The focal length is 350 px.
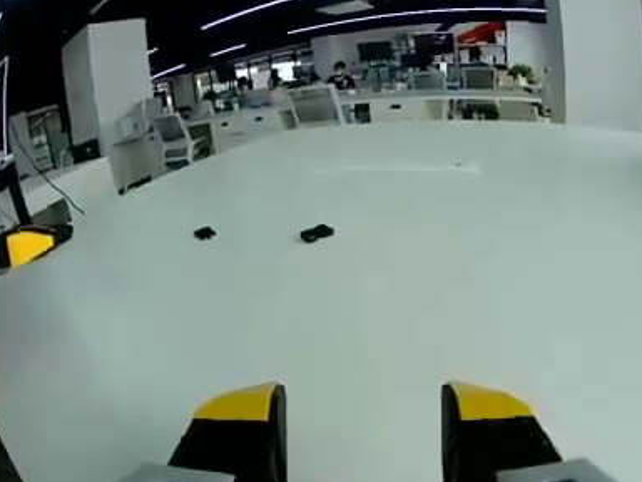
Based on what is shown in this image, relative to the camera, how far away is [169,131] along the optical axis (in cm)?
323.2

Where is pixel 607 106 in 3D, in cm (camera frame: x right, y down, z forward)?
(188.1, -92.4, 166.1)

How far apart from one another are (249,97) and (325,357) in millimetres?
4124

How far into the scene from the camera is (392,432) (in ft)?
0.476

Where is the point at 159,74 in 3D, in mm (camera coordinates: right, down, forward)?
(-2746, -2702, 4965)

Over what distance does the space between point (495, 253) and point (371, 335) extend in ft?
0.453

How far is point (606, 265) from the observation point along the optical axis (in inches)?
8.62

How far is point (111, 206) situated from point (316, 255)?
0.567 meters

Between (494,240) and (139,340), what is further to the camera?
(494,240)

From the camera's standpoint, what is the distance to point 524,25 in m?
3.838

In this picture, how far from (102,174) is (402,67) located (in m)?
4.047

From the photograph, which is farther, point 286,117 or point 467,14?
point 467,14

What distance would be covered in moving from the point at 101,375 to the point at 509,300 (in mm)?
292

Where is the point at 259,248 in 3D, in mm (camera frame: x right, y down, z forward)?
(-61, 7, 352)

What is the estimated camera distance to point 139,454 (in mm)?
146

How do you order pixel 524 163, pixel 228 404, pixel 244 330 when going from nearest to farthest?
pixel 228 404 < pixel 244 330 < pixel 524 163

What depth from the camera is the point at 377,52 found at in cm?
453.1

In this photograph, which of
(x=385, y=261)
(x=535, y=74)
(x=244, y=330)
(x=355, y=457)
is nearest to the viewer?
(x=355, y=457)

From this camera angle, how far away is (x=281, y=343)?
21.8 centimetres

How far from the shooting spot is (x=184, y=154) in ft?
10.565

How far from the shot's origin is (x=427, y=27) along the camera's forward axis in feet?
14.788

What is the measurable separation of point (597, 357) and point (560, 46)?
2523mm

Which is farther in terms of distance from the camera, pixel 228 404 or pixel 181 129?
pixel 181 129
